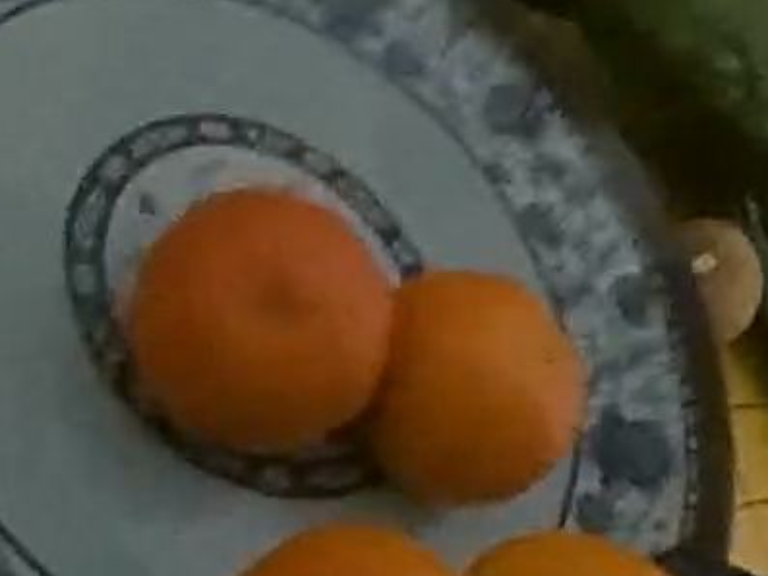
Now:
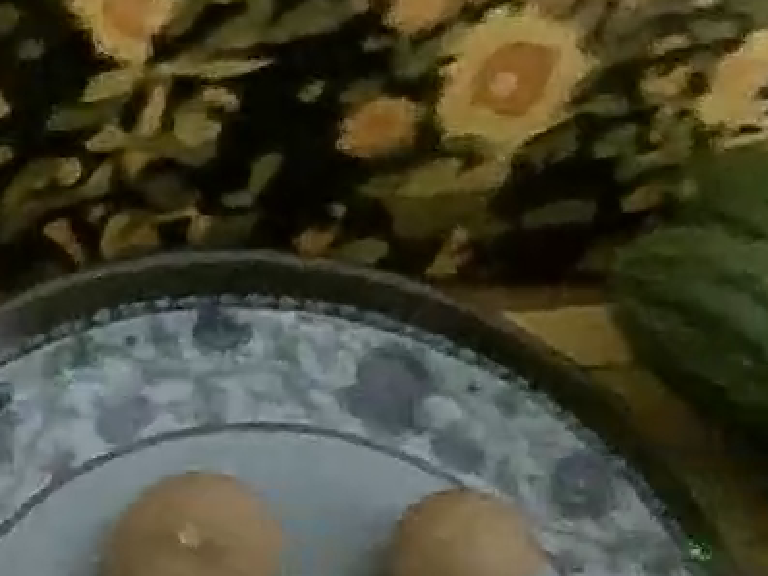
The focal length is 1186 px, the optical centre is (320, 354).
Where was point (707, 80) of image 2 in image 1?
out of view
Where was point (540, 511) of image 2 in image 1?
[474, 126]
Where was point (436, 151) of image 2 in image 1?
out of view
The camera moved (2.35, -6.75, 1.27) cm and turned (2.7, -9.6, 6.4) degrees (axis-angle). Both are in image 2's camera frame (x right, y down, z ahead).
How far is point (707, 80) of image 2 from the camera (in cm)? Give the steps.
Match in image 1: out of view, so can't triangulate
Estimated depth ≈ 21.6 cm
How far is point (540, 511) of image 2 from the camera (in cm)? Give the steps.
Match in image 1: (474, 126)
Lens distortion: small
Corrected for the turn = (474, 126) rotated by (-2.7, 9.6, -6.4) degrees = (655, 149)
Parallax in y = 149 - 511 = -362 px
Pixels from centre = 149 - 354 = -205 px
Depth = (focal length × move down - pixels from centre × move ahead) / parallax = (1186 × (-6.75) - (-205) × 1.27) / (-362) = (-8005.5 - (-260.35)) / (-362) = -7745.15 / (-362) = 21.4 cm
